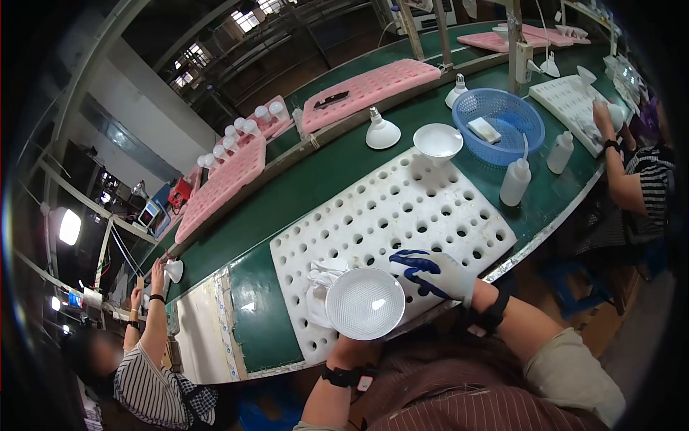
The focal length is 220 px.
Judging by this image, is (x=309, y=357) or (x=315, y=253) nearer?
(x=309, y=357)

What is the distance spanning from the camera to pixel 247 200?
81.7 cm

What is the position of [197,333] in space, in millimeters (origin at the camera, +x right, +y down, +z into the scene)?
(-576, 434, 632)

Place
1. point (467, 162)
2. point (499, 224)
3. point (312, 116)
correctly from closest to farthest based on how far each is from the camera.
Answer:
point (499, 224) < point (467, 162) < point (312, 116)

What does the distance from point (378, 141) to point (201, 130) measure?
2118 millimetres

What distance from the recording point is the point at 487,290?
0.925 ft

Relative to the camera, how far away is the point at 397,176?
55.6cm

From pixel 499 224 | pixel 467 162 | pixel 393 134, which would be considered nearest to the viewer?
pixel 499 224

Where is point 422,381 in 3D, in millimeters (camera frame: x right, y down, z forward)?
(148, 305, 324)

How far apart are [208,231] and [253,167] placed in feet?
1.27

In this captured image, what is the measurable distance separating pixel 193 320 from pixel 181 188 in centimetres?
75.3

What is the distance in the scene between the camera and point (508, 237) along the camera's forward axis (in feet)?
1.25

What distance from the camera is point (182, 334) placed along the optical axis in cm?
67.2

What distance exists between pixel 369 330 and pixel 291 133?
894 mm

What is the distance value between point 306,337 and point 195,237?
0.76 meters

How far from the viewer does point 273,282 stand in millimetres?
605

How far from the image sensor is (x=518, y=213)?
42.4 centimetres

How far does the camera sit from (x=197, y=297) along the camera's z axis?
0.71 m

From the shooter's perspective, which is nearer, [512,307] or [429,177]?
[512,307]

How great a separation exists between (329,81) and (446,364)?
1284 millimetres

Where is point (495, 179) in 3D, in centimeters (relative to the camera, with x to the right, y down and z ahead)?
(40.1, -11.3, 48.4)

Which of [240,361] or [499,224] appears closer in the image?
[499,224]

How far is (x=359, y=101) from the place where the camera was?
672 mm
